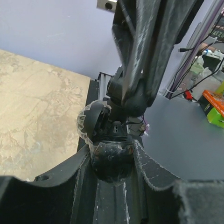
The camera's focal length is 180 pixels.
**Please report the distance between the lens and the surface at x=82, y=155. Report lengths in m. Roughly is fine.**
0.10 meters

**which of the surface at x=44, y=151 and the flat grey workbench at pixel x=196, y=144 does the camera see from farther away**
the flat grey workbench at pixel x=196, y=144

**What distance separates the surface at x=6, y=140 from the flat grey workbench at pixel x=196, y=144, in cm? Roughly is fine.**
51 centimeters

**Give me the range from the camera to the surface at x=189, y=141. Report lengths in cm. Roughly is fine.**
55 centimeters

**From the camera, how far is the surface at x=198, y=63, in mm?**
738 millimeters

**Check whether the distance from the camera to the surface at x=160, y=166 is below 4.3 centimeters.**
no

